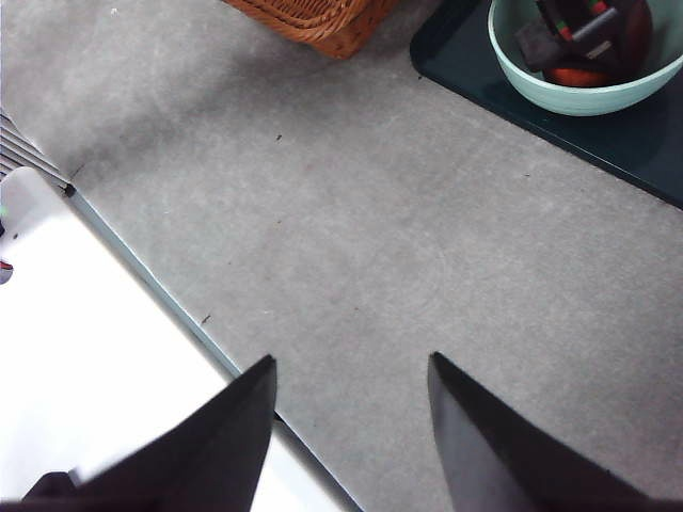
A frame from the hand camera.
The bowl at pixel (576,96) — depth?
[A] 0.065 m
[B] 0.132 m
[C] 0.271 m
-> C
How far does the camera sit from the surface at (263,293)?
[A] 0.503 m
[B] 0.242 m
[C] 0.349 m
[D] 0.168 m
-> C
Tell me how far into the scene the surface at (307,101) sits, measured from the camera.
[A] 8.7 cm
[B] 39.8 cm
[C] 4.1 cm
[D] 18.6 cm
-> B
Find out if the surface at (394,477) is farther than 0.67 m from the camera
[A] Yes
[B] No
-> B
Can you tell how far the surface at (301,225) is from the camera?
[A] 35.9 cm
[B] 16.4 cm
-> A
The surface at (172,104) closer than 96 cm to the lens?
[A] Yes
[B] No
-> A
